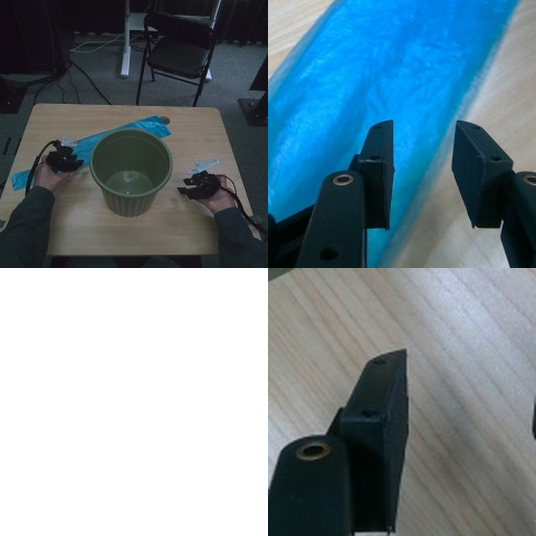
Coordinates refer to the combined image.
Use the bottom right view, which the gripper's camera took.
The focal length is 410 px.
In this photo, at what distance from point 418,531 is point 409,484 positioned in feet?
0.047

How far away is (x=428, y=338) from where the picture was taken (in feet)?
0.481

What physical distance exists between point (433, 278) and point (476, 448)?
6.6cm

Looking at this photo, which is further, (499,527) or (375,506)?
(499,527)

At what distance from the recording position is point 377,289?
0.503ft

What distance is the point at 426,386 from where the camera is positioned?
0.466 ft

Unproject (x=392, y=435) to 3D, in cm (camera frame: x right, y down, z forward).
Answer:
(-0.2, 0.6, 8.0)

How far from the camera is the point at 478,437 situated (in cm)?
13.6

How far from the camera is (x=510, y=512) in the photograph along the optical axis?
0.424 feet

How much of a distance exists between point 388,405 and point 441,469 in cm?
6.3

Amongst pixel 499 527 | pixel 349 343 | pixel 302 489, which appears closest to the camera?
pixel 302 489

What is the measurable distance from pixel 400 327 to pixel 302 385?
0.040m

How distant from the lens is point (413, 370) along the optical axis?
144 millimetres

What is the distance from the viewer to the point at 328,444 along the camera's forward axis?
0.071 meters

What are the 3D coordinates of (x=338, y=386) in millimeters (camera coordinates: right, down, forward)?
(-22, -5, 145)

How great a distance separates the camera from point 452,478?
133 millimetres

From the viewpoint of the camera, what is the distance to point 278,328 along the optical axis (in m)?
0.153

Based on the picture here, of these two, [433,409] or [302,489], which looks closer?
[302,489]

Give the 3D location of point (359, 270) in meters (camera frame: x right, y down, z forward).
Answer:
(-0.017, -0.051, 0.156)

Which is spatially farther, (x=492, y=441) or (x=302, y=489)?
(x=492, y=441)

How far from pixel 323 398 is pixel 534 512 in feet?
0.261

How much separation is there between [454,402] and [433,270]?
53mm

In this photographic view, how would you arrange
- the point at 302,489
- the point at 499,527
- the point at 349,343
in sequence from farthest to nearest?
the point at 349,343, the point at 499,527, the point at 302,489
